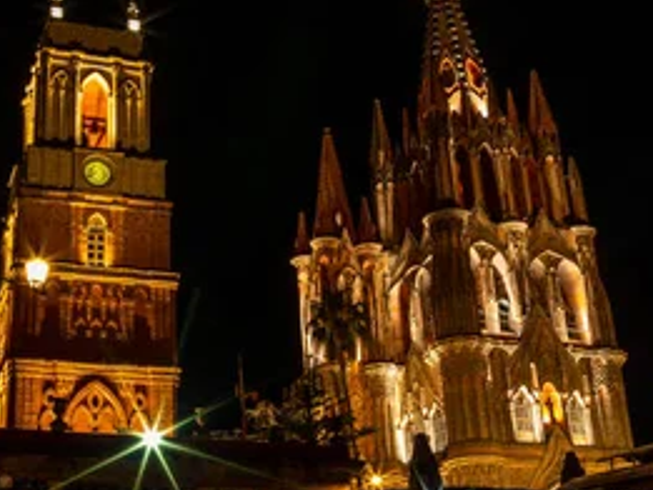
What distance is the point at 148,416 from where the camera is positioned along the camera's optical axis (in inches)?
1413

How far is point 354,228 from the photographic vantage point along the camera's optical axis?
59.8 m

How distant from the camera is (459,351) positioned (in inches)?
1944

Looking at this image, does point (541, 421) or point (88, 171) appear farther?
point (541, 421)

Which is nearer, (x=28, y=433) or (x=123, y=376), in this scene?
(x=28, y=433)

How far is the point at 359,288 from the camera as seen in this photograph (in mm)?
56146

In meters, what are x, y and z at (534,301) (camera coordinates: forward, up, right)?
(53.08, -3.31, 11.65)

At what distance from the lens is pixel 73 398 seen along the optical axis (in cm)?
3552

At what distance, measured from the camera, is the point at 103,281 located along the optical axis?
37.7 m

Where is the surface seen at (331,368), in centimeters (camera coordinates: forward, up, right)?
(5024, -698, 20)

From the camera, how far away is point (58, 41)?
42.4 meters

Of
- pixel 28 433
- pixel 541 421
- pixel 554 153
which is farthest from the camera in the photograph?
pixel 554 153

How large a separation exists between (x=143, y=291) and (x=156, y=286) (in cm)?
60

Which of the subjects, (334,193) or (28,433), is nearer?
(28,433)

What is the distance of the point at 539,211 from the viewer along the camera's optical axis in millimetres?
56413

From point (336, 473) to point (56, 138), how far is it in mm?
24200

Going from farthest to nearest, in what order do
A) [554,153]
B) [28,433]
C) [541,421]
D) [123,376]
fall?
[554,153] → [541,421] → [123,376] → [28,433]

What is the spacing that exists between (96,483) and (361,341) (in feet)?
109

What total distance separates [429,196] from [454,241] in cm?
501

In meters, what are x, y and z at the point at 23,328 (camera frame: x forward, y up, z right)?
(35.87, -3.50, -12.66)

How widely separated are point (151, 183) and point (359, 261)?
19.9 meters

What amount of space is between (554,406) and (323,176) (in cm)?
2058

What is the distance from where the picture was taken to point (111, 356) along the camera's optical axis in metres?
36.7
